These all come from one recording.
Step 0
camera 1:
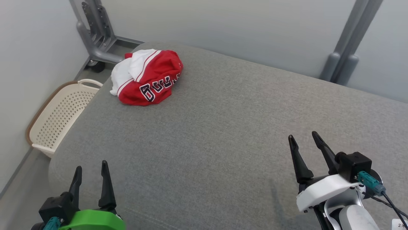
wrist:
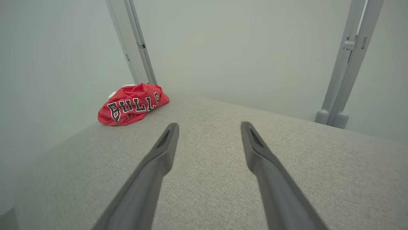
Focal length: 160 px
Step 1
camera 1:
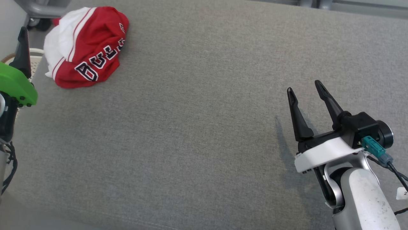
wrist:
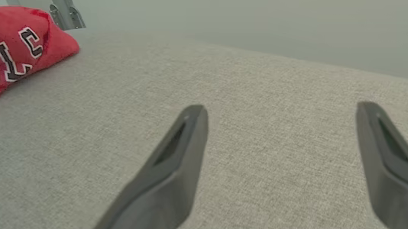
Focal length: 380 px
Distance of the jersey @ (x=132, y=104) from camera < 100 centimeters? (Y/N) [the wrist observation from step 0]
Y
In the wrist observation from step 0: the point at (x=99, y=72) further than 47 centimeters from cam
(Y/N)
Y
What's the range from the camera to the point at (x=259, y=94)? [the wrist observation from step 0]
64.4 centimeters
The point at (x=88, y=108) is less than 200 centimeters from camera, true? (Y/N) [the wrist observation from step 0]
Y
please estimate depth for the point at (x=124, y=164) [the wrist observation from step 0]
28.6 centimeters
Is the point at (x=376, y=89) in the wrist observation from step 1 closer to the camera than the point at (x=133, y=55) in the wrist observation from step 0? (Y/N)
Y
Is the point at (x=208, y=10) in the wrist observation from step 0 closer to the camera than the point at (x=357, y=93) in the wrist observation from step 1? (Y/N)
N
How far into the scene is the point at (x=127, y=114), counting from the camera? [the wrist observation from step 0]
40.1 centimeters
